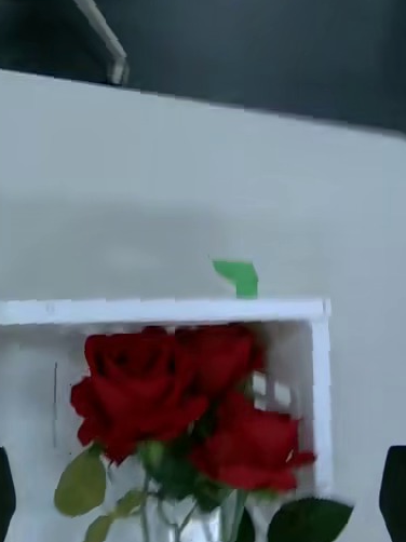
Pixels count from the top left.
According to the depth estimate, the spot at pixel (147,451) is 33 cm from the camera.
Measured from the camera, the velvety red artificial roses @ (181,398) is 30 cm away.
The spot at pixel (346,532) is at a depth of 47 cm.
